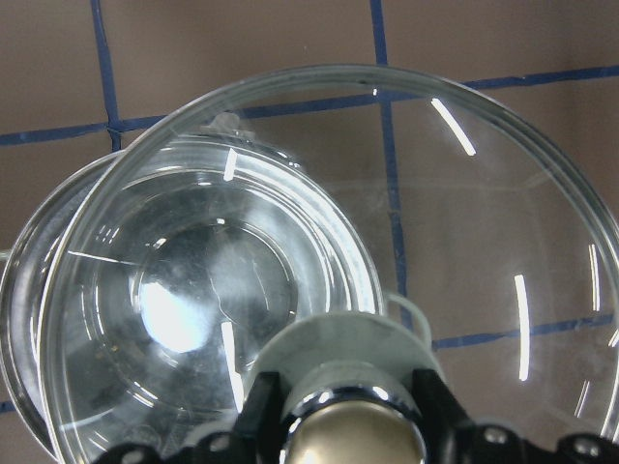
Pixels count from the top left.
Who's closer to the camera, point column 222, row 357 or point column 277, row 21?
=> point column 222, row 357
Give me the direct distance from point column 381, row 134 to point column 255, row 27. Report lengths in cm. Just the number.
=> 14.5
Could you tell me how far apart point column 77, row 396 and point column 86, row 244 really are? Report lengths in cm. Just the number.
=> 7.1
